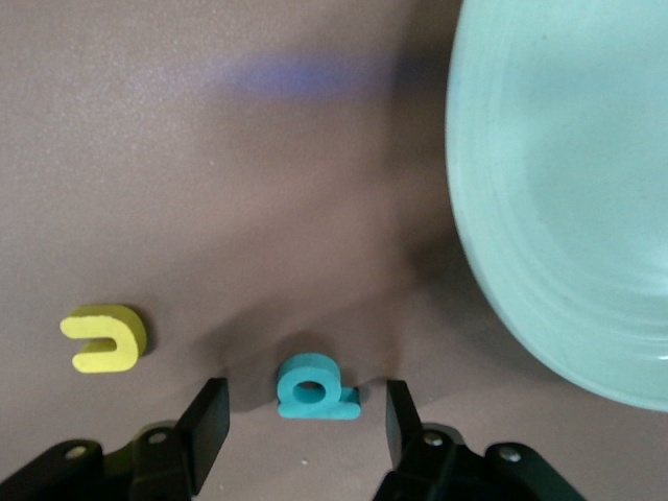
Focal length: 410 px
depth at the spot at column 259, row 176:
12.6 centimeters.
viewer distance to the spot at column 154, row 151:
12.2 centimeters.
distance from the spot at column 75, row 205 to the spot at column 154, row 151:
3.2 centimeters.
lens-to-spot at column 634, row 348 distance:
13.8 centimeters.
